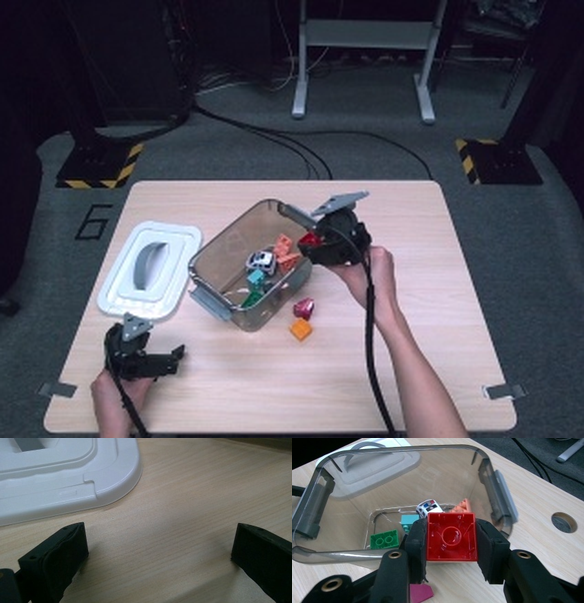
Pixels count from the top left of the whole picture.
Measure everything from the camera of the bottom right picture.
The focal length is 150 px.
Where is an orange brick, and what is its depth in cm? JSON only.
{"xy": [461, 506], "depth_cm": 26.0}
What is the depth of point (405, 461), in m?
0.24
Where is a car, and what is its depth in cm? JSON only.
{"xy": [430, 506], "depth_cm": 27.1}
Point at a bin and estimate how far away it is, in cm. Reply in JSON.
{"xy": [332, 513], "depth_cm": 21.6}
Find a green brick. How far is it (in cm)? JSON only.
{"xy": [383, 539], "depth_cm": 26.0}
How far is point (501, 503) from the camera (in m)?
0.17
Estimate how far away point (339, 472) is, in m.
0.23
